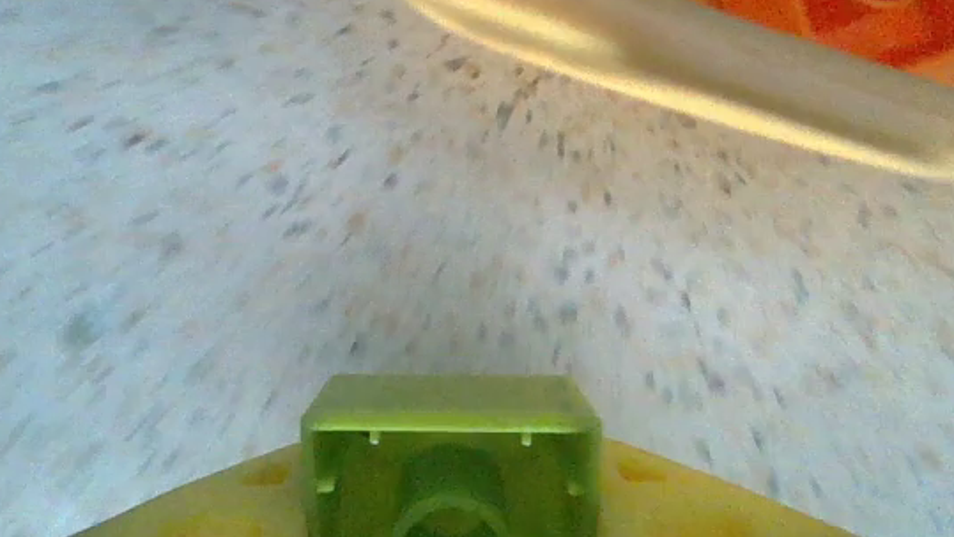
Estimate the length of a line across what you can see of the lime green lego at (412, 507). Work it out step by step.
True size: about 3.0 cm
Endpoints: (307, 507), (597, 507)
Apparent size = 597 - 307 = 290 px
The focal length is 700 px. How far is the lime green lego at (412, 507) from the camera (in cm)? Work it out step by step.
Depth = focal length * true size / apparent size = 700 * 3.0 / 290 = 7.2 cm
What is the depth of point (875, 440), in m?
0.122
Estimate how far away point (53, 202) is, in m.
0.117
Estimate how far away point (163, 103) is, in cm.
11.7
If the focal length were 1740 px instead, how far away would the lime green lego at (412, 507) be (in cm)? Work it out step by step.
Depth = focal length * true size / apparent size = 1740 * 3.0 / 290 = 18.0 cm
